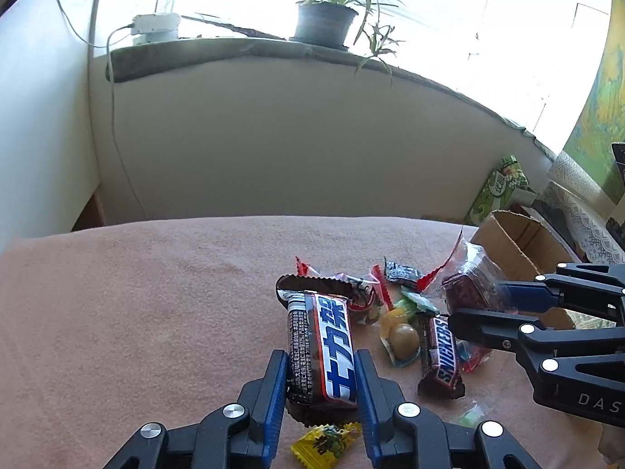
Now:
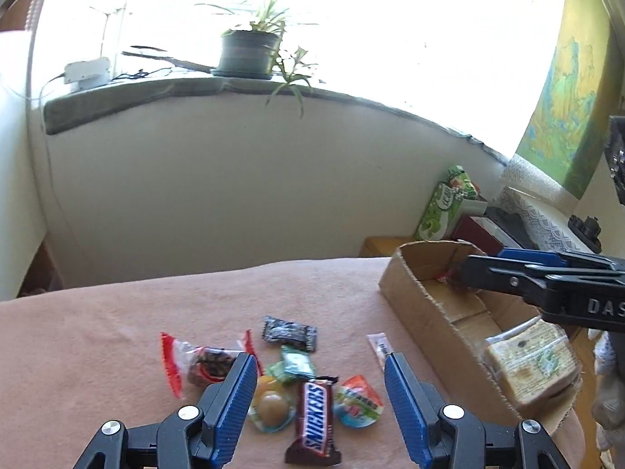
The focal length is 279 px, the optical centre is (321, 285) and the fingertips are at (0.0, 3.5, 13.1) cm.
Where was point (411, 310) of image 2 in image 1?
[503, 266]
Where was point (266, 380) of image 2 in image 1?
[396, 314]
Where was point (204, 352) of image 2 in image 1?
[346, 278]
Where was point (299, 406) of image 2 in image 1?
[428, 339]
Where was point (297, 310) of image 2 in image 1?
[406, 257]
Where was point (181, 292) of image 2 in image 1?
[292, 230]
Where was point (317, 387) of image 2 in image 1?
[443, 322]
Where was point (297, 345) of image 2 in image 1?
[413, 287]
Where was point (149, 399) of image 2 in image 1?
[271, 331]
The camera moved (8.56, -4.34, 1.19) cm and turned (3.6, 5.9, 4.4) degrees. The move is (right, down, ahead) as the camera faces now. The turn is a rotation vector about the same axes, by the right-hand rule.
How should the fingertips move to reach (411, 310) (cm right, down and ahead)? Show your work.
In image 1: (503, 266)
Lens distortion: too large to triangulate
Estimated depth ≈ 28.7 cm
Right of the camera ≈ 9.6 cm
Down from the camera ≈ 2.6 cm
Offset = (right, down, depth) - fingertips = (9.6, 2.6, 28.7) - (0.0, 3.5, 13.1) = (9.6, -0.9, 15.6) cm
Is that point where the fingertips would close? no
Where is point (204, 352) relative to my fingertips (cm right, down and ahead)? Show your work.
In image 1: (346, 278)
Lens distortion: too large to triangulate
Estimated depth ≈ 19.5 cm
Right of the camera ≈ -8.9 cm
Down from the camera ≈ 5.1 cm
Offset = (right, down, depth) - fingertips = (-8.9, 5.1, 19.5) - (0.0, 3.5, 13.1) = (-8.9, 1.6, 6.4) cm
Is that point where the fingertips would close? no
